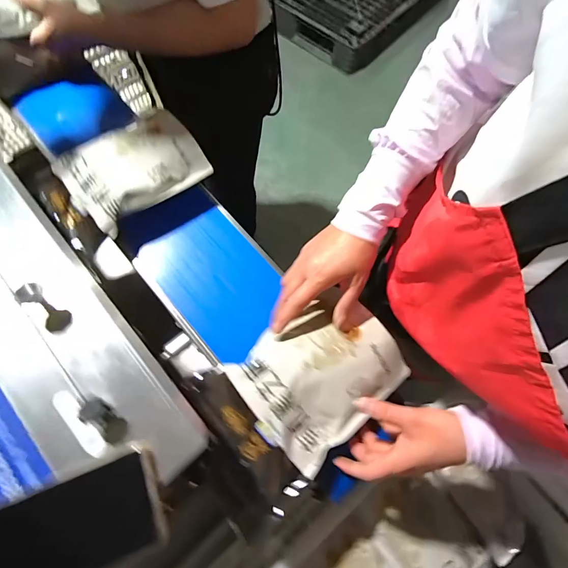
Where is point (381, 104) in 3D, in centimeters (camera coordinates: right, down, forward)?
(53.2, -97.8, 184.2)

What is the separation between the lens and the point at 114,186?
431 mm

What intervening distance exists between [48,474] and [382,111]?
6.640 ft

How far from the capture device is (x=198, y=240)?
0.483 m

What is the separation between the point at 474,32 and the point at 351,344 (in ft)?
1.005

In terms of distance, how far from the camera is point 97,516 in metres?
0.331

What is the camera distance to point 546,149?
164 mm

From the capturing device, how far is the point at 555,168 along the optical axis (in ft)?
0.539

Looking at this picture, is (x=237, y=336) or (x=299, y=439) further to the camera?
(x=237, y=336)

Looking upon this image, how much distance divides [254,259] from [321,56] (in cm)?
192.0

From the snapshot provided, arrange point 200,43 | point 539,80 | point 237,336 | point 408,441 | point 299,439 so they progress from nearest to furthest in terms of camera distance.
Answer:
point 539,80 → point 408,441 → point 299,439 → point 237,336 → point 200,43

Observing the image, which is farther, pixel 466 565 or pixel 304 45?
pixel 304 45

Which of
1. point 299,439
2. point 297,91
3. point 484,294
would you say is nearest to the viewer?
point 484,294

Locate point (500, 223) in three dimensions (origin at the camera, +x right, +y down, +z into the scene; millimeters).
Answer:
(126, -35, 197)

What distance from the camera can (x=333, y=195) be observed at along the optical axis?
1.589 meters

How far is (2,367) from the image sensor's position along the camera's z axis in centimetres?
30.2

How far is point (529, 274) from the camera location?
7.80 inches

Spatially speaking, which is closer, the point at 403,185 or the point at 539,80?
the point at 539,80

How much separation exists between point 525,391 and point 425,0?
2.652 meters

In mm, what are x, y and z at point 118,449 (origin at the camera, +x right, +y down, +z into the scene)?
(-136, 136, 279)

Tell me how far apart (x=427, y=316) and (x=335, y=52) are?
82.57 inches

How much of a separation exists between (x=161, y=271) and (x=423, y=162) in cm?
34.8

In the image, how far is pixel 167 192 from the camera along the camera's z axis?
1.503 ft
